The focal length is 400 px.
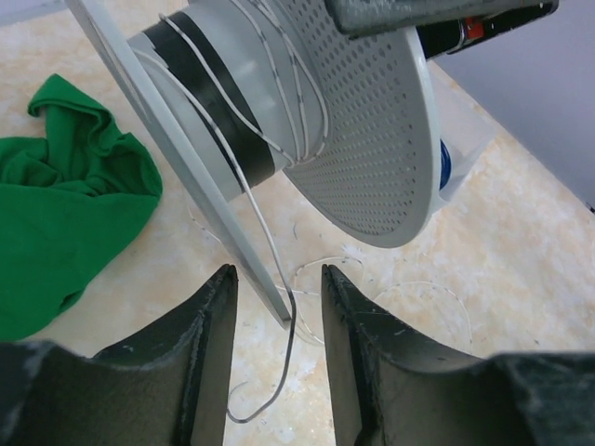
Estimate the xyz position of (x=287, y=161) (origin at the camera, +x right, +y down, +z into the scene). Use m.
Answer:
(-0.004, -0.026, 0.168)

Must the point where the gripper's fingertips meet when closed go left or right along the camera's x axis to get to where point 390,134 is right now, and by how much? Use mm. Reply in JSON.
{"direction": "right", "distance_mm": 37}

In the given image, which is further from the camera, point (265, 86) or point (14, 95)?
point (14, 95)

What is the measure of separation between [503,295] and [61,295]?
0.455 m

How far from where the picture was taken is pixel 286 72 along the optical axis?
0.488 ft

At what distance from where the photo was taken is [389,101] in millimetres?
123

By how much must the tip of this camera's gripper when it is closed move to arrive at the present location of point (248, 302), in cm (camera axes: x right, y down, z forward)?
(-3.6, 5.1, 20.4)

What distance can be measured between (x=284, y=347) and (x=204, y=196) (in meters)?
0.273

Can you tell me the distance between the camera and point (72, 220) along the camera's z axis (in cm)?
28.8

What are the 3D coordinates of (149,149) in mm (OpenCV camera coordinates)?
(-143, -71, 380)

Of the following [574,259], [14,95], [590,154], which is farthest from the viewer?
[590,154]

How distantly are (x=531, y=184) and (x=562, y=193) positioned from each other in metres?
0.064

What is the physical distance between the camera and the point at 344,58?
0.428 ft

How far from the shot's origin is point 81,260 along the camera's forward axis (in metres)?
0.290

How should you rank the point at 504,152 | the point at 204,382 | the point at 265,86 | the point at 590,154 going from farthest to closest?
the point at 590,154
the point at 504,152
the point at 265,86
the point at 204,382

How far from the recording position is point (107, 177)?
334 mm

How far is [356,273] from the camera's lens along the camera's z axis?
411mm

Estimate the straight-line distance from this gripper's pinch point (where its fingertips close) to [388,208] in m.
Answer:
0.050

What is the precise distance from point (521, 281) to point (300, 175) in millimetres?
402

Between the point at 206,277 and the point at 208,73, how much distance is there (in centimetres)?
23.8

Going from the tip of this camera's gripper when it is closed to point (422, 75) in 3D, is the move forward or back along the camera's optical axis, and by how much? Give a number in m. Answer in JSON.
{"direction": "back", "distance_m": 0.040}

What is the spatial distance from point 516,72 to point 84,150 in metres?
0.651

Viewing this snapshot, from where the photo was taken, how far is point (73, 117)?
1.097ft

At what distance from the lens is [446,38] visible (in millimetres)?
159

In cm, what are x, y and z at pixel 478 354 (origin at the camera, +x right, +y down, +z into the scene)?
(18.7, 13.7, 42.4)

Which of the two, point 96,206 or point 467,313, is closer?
point 96,206

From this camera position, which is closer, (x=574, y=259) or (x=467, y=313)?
(x=467, y=313)
